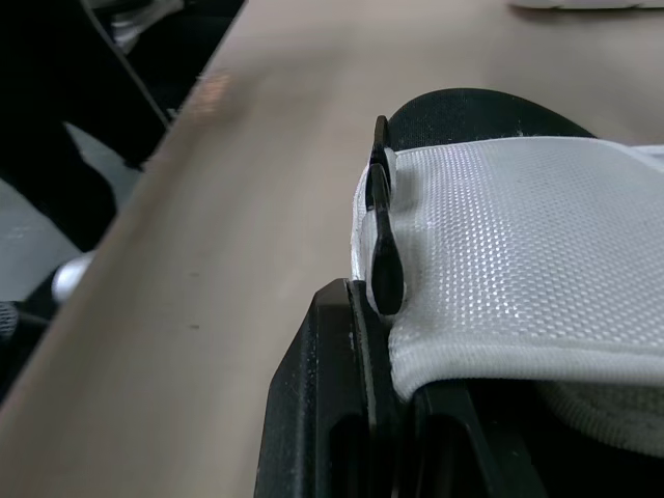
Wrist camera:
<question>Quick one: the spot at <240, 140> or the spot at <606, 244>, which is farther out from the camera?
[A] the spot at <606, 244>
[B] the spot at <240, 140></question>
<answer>B</answer>
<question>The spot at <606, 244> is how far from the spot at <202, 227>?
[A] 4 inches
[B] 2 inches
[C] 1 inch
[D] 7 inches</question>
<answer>D</answer>
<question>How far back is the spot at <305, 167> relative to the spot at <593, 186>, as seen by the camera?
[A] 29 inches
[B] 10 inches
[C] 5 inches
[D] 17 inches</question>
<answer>C</answer>
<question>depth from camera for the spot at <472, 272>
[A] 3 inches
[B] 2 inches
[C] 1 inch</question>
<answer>A</answer>
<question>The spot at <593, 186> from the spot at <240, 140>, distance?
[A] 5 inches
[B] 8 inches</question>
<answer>B</answer>
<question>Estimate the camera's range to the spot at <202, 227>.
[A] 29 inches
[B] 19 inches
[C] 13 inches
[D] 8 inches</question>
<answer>D</answer>
